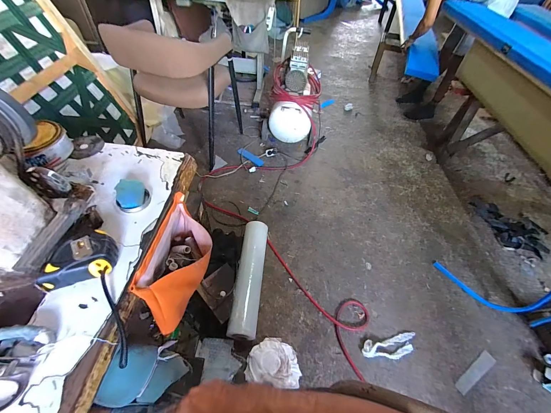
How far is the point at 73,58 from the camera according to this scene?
4.516 ft

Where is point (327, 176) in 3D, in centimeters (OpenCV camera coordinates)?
(33.3, -19.5, 166.8)

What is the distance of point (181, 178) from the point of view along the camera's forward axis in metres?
0.530

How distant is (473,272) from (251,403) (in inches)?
53.12

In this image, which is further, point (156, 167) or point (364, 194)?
point (364, 194)

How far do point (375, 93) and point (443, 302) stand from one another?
1996 mm

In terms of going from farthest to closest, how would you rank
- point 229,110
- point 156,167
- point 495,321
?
point 229,110
point 495,321
point 156,167

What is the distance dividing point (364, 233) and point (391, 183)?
47.4 centimetres

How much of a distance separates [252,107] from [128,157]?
1.765 m

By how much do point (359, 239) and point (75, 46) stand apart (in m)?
1.839

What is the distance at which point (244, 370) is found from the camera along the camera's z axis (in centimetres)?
95.8

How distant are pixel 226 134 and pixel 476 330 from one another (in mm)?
1824

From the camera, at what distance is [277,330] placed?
105.6 centimetres

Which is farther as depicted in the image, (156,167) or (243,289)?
(243,289)

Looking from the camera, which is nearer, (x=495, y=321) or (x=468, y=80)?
(x=495, y=321)

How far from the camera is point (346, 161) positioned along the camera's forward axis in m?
1.780

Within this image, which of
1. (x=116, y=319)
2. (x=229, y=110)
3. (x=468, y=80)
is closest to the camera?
(x=116, y=319)

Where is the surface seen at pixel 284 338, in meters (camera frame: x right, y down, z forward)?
(0.035, 0.532, 1.042)

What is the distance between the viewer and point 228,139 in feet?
6.230

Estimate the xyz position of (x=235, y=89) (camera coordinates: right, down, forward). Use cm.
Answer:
(-25.7, -75.0, 165.4)

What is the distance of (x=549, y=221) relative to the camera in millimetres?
1450

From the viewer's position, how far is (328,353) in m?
1.014

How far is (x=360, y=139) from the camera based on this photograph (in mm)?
1979
